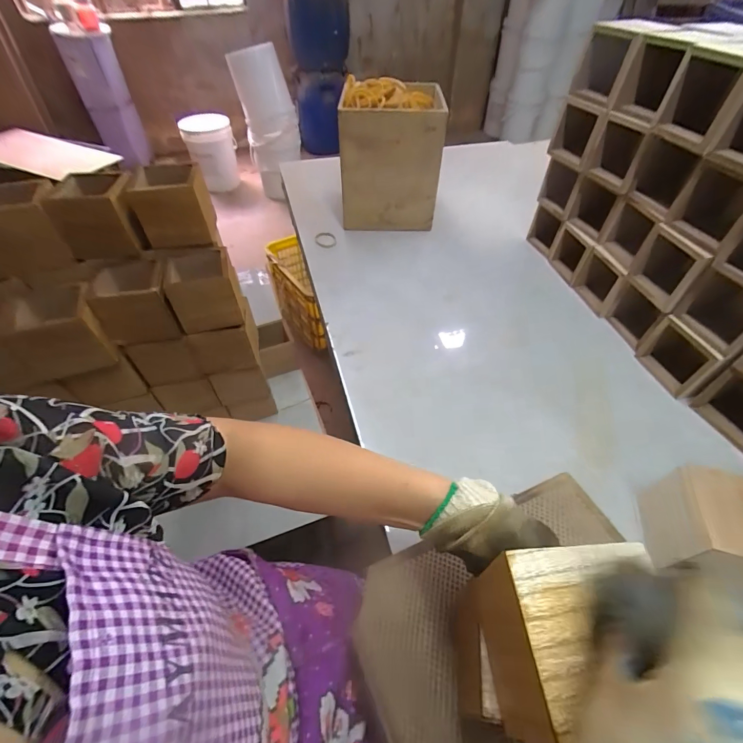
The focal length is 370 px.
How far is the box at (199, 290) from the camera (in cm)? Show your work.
Edges: (203, 248), (203, 332)
Real size ≈ 12.9 cm
Size in pixels = 332 − 248 = 84 px
Depth = focal length × real size / size in pixels = 370 × 12.9 / 84 = 56.8 cm
